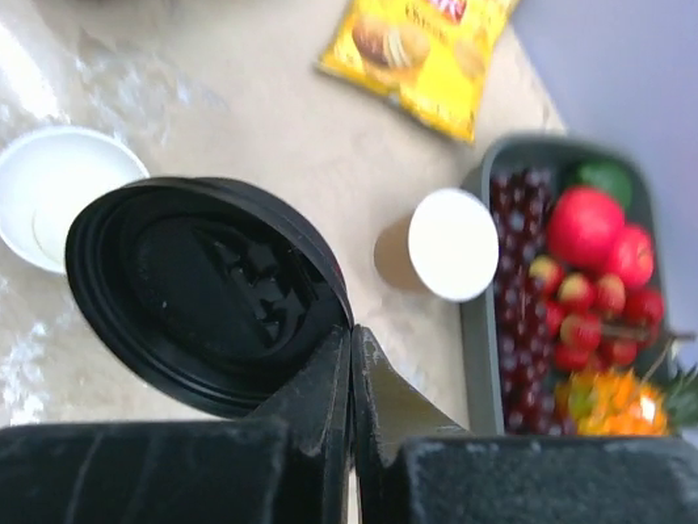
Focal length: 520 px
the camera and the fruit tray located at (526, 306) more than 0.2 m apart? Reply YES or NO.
YES

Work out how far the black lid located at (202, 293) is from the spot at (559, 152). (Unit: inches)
roughly 19.1 in

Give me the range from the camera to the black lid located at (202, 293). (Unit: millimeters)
roughly 160 mm

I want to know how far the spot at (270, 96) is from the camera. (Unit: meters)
roughly 0.464 m

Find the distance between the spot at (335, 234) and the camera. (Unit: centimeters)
roughly 47.4 cm

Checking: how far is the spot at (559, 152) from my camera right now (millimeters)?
roughly 545 mm

